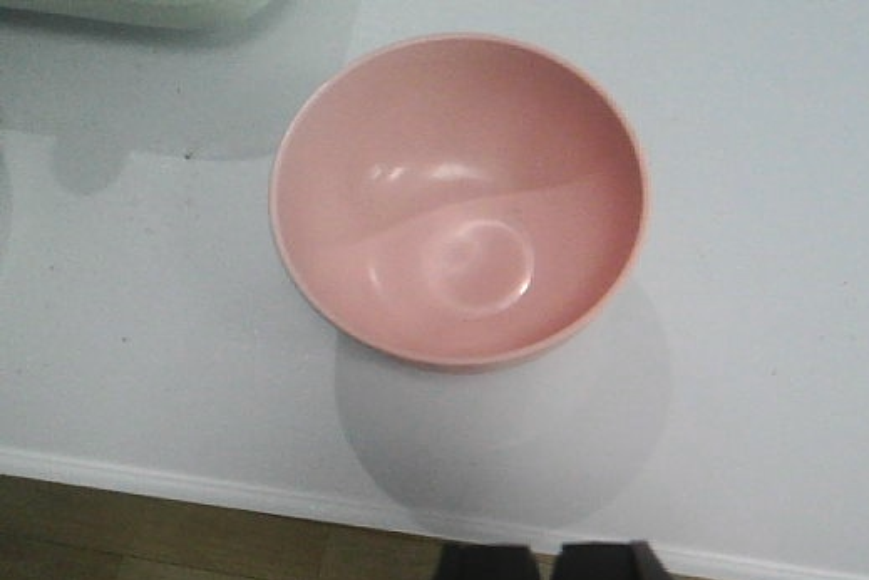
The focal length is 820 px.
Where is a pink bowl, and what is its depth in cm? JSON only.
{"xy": [459, 193], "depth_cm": 35.6}
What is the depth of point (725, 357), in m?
0.344
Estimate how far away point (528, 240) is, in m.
0.347
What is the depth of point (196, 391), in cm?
33.2
